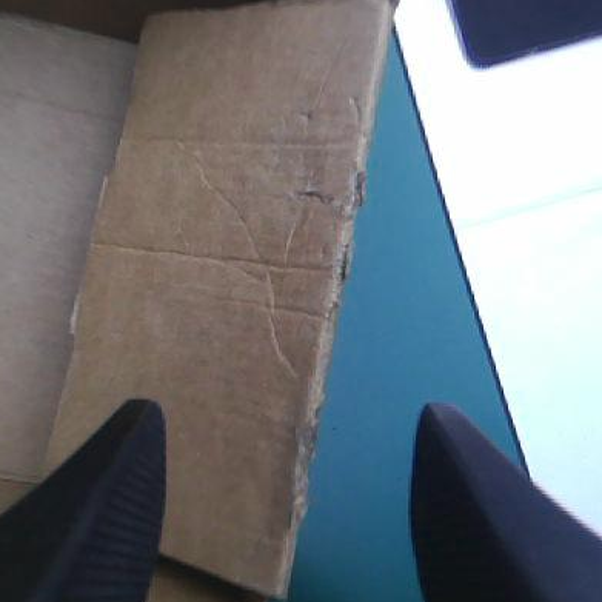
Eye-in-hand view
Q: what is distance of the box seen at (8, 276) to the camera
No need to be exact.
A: 31cm
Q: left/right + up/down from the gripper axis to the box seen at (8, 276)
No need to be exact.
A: Left 11cm / down 4cm
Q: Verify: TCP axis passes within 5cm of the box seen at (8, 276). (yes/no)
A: No
